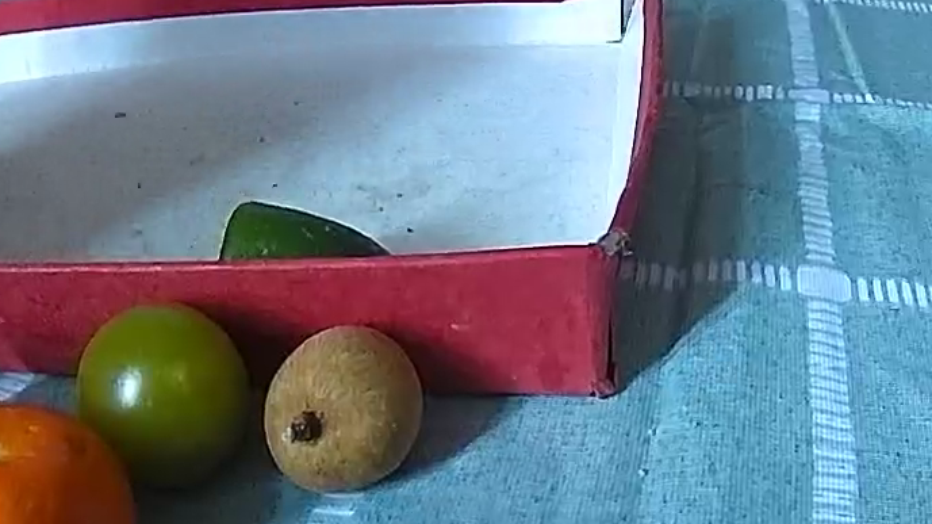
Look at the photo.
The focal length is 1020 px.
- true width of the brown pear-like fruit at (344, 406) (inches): 1.1
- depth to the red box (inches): 7.4
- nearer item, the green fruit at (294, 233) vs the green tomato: green tomato
